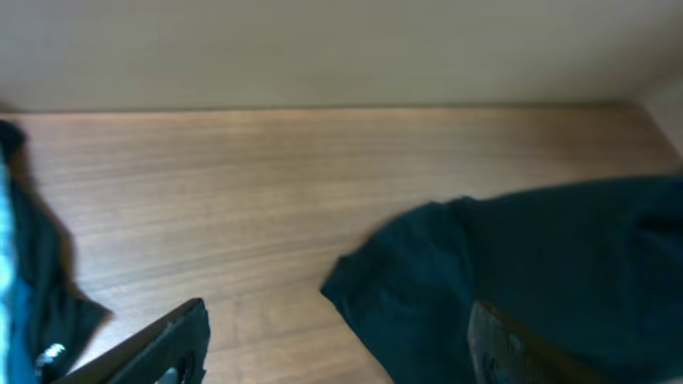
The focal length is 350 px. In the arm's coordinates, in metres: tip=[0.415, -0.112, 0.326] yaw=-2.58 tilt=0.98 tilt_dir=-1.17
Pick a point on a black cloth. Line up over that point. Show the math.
Black cloth: pixel (65, 318)
Where the gripper would land: (271, 365)
Error right in the image: about -0.207 m
Error up in the image: about 0.038 m
Image right, in the arm's axes = (cos(yaw), sin(yaw)) = (cos(-2.58), sin(-2.58)) = (-0.846, -0.533)
Image up, in the arm's axes = (-sin(yaw), cos(yaw)) = (0.533, -0.846)
Move = error right * image right + error up * image up = -0.207 * (-0.846, -0.533) + 0.038 * (0.533, -0.846) = (0.195, 0.078) m
New position = tip + move = (0.415, -0.112) + (0.195, 0.078) = (0.610, -0.034) m
Length of the move = sqrt(0.195^2 + 0.078^2) = 0.210 m
Lined up before the move (within 0.02 m)? 0.210 >= 0.02, so no
